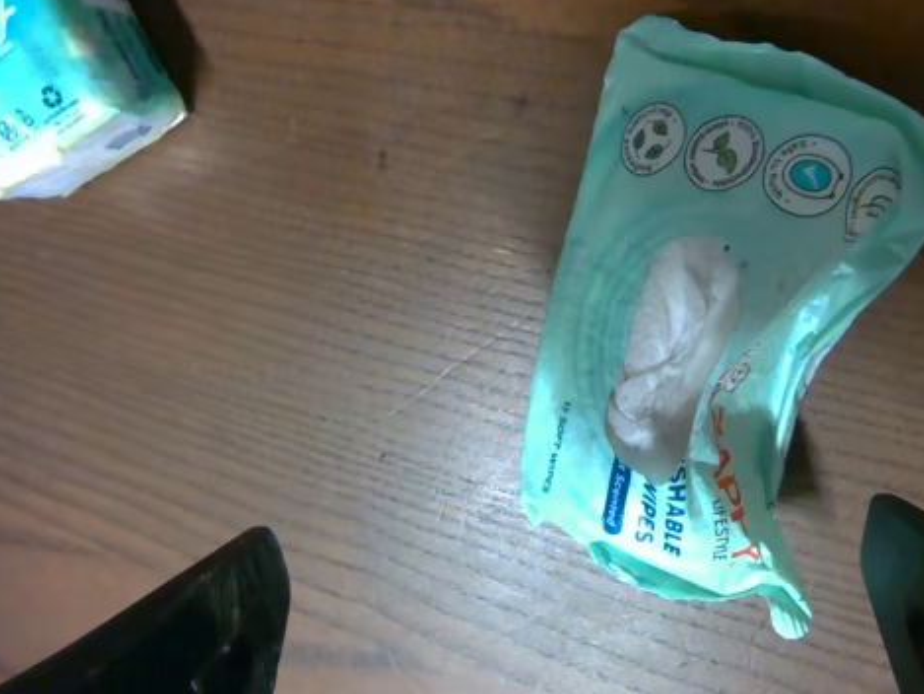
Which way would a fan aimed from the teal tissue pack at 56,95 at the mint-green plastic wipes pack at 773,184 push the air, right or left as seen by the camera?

Right

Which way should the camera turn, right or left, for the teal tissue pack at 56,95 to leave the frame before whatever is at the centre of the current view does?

Right

